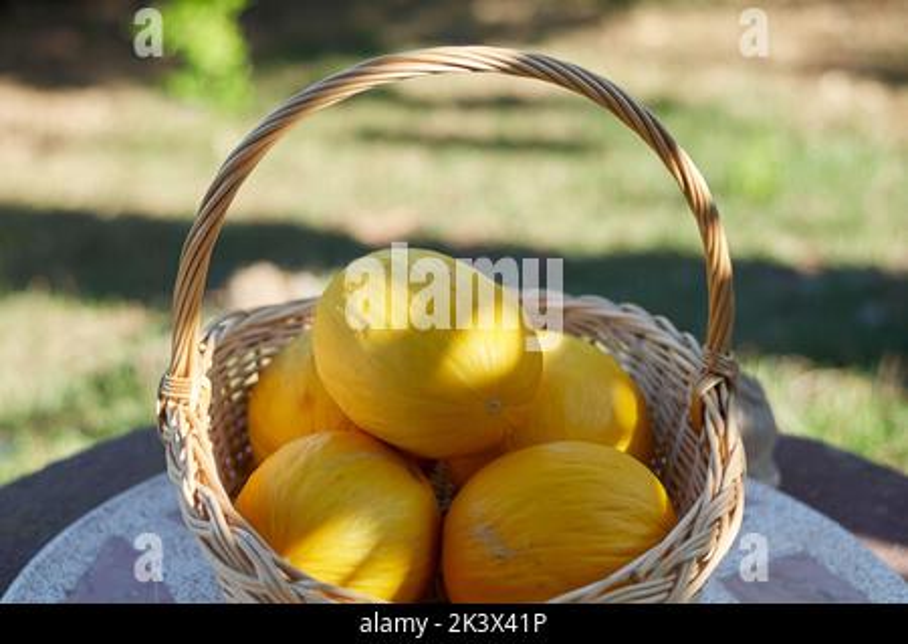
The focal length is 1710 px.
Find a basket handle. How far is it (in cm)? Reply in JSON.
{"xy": [422, 67], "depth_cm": 119.4}
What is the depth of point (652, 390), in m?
1.44
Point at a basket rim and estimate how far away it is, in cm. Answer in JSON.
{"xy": [307, 586], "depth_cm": 111.3}
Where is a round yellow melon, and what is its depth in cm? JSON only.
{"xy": [549, 521], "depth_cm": 116.6}
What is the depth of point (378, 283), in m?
1.24
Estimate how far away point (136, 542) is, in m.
1.47
